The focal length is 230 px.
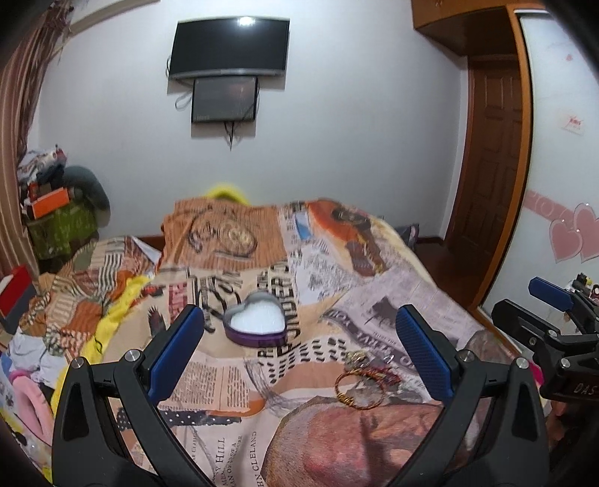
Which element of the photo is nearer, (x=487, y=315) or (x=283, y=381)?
(x=283, y=381)

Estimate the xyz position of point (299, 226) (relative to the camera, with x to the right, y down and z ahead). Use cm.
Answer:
(-0.2, -5.7, 85.8)

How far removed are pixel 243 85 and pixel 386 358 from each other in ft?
4.744

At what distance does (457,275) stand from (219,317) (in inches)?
77.79

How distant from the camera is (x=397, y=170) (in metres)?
1.687

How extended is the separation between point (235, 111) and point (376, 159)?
107.0 centimetres

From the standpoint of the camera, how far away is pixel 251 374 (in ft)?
0.860

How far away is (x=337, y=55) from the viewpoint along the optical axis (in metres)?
1.185

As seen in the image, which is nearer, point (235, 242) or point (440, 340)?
point (440, 340)

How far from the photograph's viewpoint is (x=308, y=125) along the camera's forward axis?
4.542 feet

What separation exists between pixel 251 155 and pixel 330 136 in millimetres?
549

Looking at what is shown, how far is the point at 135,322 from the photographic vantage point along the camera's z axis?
0.308 meters

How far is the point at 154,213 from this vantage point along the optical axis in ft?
4.454

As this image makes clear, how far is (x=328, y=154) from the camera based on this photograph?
1.506 m

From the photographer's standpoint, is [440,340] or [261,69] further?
[261,69]

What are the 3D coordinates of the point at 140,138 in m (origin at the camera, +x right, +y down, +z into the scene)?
(-1.041, -0.669, 1.118)

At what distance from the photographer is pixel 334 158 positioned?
5.023 feet

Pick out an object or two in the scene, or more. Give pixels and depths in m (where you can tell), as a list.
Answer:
- cluttered stand (60, 221)
- red box (15, 291)
- wooden door (491, 157)
- purple heart-shaped box (254, 322): 0.337 m
- patterned bedspread (240, 381): 0.247 m
